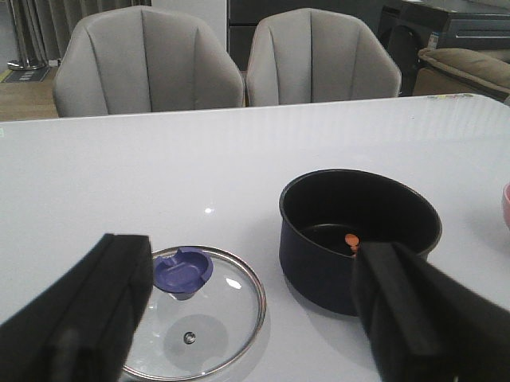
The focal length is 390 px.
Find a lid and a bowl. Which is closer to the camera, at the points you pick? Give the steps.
Lid: pixel (190, 337), depth ≈ 36.6 cm
Bowl: pixel (327, 204), depth ≈ 52.4 cm
Compare the depths: 36.6 < 52.4
Closer to the camera: lid
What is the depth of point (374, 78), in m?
1.19
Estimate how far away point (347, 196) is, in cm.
51.7
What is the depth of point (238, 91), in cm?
107.0
